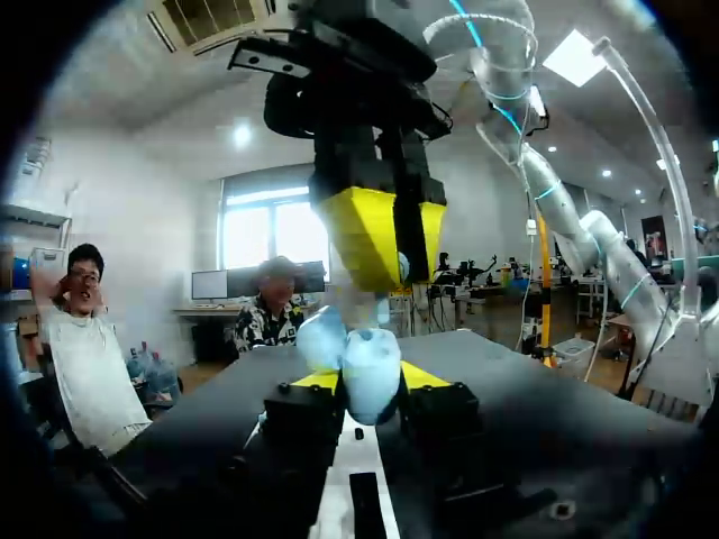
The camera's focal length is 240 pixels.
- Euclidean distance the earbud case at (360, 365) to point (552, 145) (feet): 11.9
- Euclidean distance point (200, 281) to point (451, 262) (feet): 9.8
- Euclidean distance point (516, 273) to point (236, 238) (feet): 11.3
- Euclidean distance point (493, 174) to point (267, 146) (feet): 9.6
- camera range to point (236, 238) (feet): 9.1
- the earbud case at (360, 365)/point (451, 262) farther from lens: point (451, 262)
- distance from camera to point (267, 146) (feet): 7.4
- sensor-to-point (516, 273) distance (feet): 7.2
